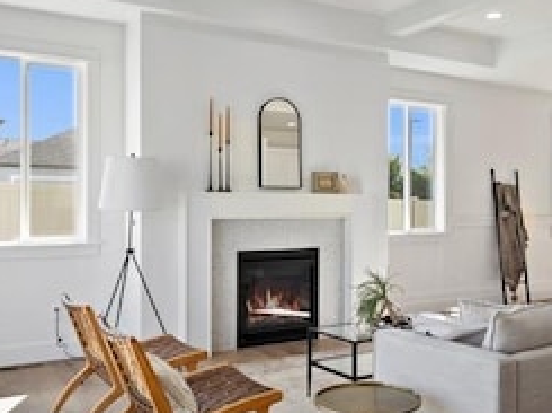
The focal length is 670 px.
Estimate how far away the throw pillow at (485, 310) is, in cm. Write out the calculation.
Endpoints: (457, 304), (518, 309)
Real size ~ 26.1 cm
Size in pixels = sqrt((518 - 457)**2 + (309 - 304)**2) = 61 px
Depth = focal length * real size / size in pixels = 670 * 26.1 / 61 = 286.7 cm
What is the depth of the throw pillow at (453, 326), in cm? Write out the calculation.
Endpoints: (410, 321), (485, 333)
Real size ~ 30.7 cm
Size in pixels = sqrt((485 - 410)**2 + (333 - 321)**2) = 76 px
Depth = focal length * real size / size in pixels = 670 * 30.7 / 76 = 270.6 cm
